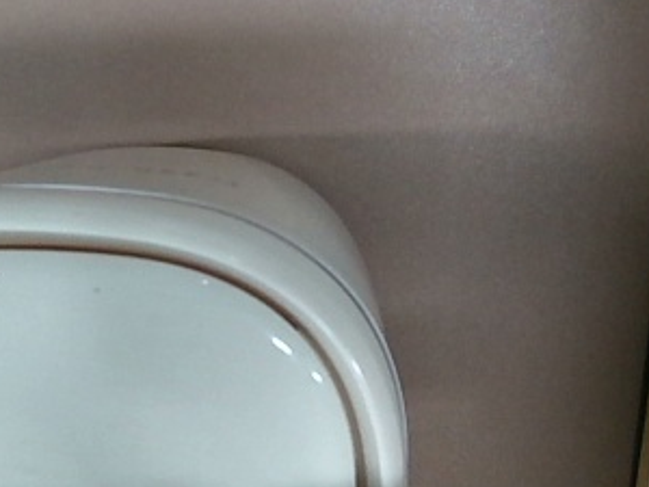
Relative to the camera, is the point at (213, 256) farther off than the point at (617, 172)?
no

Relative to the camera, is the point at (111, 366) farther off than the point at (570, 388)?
no

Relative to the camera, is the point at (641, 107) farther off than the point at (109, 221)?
yes

